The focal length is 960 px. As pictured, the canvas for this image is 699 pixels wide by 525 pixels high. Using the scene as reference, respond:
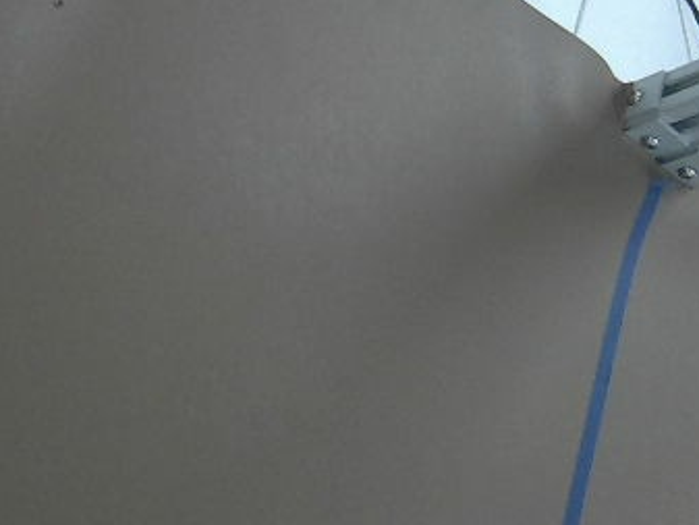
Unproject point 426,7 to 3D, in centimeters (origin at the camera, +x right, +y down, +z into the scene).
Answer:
(3.6, -12.1, 45.7)

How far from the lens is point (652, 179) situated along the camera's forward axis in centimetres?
52.8

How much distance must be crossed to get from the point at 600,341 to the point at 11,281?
28.9cm

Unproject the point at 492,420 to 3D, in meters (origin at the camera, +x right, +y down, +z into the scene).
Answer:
(0.064, 0.071, 0.433)

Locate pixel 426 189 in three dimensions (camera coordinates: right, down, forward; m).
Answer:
(0.035, -0.033, 0.436)

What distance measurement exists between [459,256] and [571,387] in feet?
0.288

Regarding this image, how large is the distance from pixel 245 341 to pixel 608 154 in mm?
243

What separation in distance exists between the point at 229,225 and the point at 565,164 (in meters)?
0.198

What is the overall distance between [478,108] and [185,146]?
159 millimetres

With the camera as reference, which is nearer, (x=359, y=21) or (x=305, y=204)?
(x=305, y=204)

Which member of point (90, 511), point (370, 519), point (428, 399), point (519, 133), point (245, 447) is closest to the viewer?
point (90, 511)

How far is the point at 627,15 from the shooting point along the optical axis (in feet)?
2.397

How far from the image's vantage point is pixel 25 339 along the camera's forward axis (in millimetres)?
323

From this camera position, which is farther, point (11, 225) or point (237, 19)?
point (237, 19)

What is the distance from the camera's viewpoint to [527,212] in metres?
0.470

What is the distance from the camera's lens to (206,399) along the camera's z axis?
14.02 inches

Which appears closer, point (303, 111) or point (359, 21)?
point (303, 111)

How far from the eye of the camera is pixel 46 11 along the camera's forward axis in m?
0.348

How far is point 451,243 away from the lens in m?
0.439

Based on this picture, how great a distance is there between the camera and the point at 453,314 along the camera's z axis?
0.431 meters

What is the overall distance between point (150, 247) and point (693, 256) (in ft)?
1.055

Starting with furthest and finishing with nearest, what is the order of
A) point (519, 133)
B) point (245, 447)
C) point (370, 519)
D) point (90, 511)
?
point (519, 133)
point (370, 519)
point (245, 447)
point (90, 511)

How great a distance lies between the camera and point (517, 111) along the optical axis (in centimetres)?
47.9
